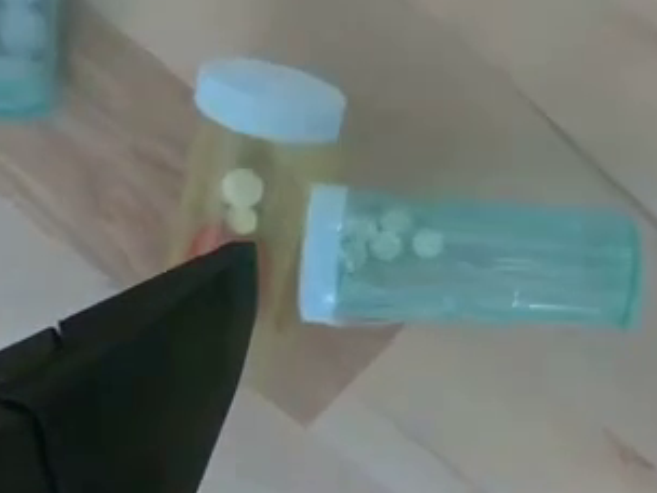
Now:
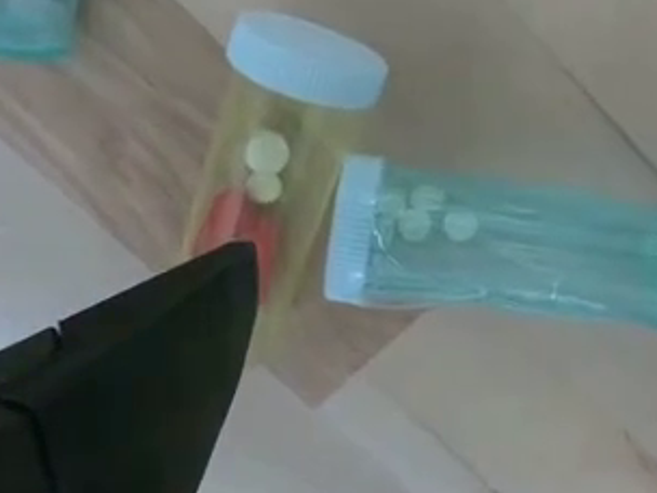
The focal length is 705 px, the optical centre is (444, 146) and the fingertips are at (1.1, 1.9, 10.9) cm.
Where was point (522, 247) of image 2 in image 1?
[487, 260]
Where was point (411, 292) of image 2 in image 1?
[383, 310]
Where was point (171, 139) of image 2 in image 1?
[153, 182]
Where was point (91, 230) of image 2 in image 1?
[82, 269]
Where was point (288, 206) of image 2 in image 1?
[265, 236]
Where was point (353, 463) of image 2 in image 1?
[346, 477]
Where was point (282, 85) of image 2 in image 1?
[248, 125]
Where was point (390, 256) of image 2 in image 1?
[360, 277]
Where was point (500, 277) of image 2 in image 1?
[467, 291]
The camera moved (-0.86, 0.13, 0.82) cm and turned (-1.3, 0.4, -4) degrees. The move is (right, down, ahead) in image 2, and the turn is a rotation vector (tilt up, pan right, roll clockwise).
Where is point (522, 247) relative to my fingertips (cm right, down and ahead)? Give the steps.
Match in image 1: (487, 260)
Lens distortion: small
With the camera's turn undone = (487, 260) rotated by (1.3, -0.4, 4) degrees = (474, 246)
Parallax in x = 474 − 522 = -48 px
Pixels from centre = 474 − 444 = 30 px
Depth = (focal length × move right − pixels from centre × move ahead) / parallax = (705 × (-0.86) − 30 × 0.82) / (-48) = (-606.3 − 24.6) / (-48) = -630.9 / (-48) = 13.1 cm
Right of the camera = (x − centre x) × depth / focal length = (522 − 444) × 13.1 / 705 = 1.4 cm
Down from the camera = (y − centre y) × depth / focal length = (247 − 146) × 13.1 / 705 = 1.9 cm
From the fingertips = (right, down, depth) − fingertips = (1.4, 1.9, 13.1) − (1.1, 1.9, 10.9) = (0.3, 0.0, 2.2) cm
Between the fingers? no
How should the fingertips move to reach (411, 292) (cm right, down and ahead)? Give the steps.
Match in image 1: (383, 310)
Lens distortion: small
With the camera's turn undone = (383, 310) rotated by (1.3, -0.4, 4) degrees = (368, 289)
Parallax in x = 368 − 411 = -43 px
Pixels from centre = 368 − 444 = -76 px
Depth = (focal length × move right − pixels from centre × move ahead) / parallax = (705 × (-0.86) − (-76) × 0.82) / (-43) = (-606.3 − (-62.32)) / (-43) = -543.98 / (-43) = 12.7 cm
Right of the camera = (x − centre x) × depth / focal length = (411 − 444) × 12.7 / 705 = -0.6 cm
Down from the camera = (y − centre y) × depth / focal length = (292 − 146) × 12.7 / 705 = 2.6 cm
From the fingertips = (right, down, depth) − fingertips = (-0.6, 2.6, 12.7) − (1.1, 1.9, 10.9) = (-1.7, 0.7, 1.8) cm
Between the fingers? maybe
